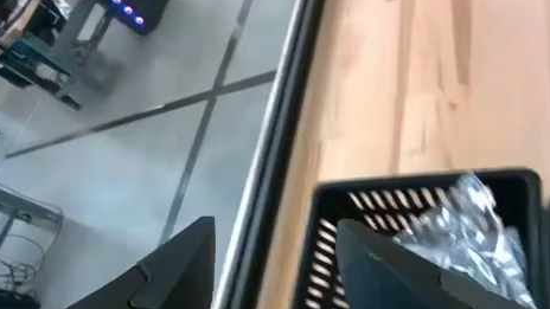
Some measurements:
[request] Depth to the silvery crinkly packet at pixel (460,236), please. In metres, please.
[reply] roughly 0.178m
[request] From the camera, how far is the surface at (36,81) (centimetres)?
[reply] roughly 340.1cm
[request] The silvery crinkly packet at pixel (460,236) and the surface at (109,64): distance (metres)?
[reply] roughly 4.064m
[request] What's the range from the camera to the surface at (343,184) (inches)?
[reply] roughly 9.1in
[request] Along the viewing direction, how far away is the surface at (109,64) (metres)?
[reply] roughly 3.737m
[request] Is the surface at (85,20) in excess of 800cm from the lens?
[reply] no
